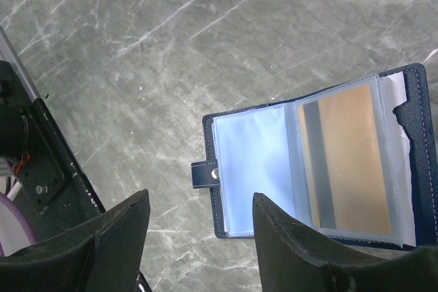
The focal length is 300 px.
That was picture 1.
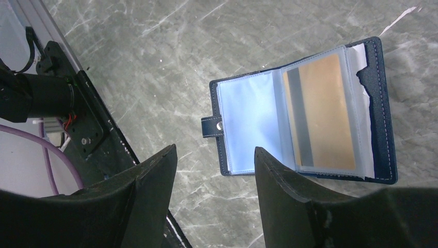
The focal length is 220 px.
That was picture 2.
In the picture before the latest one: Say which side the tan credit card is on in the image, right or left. right
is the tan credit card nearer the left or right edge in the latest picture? right
